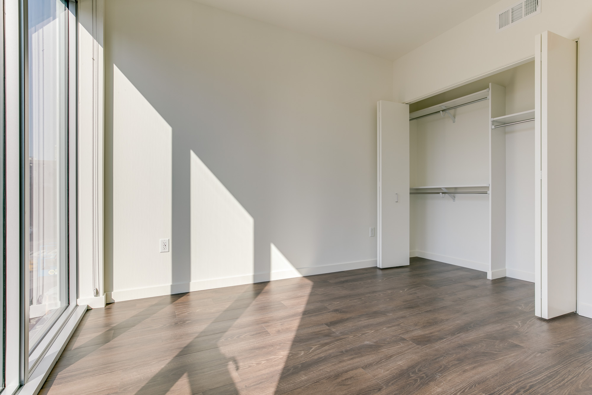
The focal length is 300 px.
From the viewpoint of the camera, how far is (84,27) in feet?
7.61

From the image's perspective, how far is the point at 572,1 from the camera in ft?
7.49

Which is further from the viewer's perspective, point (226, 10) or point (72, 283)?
point (226, 10)

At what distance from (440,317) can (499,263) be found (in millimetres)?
1637

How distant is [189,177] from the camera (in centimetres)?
277

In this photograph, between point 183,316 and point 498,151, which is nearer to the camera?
point 183,316

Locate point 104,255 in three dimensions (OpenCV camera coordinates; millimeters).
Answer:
(-1561, 469, 2459)

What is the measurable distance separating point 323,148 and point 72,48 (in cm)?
241

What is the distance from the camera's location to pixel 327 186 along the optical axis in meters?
3.50

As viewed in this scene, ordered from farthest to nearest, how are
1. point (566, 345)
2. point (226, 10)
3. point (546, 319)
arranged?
point (226, 10) → point (546, 319) → point (566, 345)

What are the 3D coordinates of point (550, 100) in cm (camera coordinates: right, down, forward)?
(182, -69, 216)

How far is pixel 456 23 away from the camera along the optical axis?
3146 millimetres

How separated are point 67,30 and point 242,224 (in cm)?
206

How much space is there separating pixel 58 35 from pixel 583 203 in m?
3.96

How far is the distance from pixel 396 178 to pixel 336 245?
1.15 m

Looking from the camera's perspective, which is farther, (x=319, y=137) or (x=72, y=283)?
(x=319, y=137)

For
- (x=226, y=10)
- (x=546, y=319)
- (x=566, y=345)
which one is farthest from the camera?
(x=226, y=10)

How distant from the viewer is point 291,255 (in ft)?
10.8

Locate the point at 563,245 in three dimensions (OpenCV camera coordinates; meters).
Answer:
(1.96, 0.36, 2.22)

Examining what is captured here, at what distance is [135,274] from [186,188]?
845 millimetres

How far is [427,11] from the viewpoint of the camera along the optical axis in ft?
9.69

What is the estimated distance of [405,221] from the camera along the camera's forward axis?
388cm

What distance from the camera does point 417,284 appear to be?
304 cm
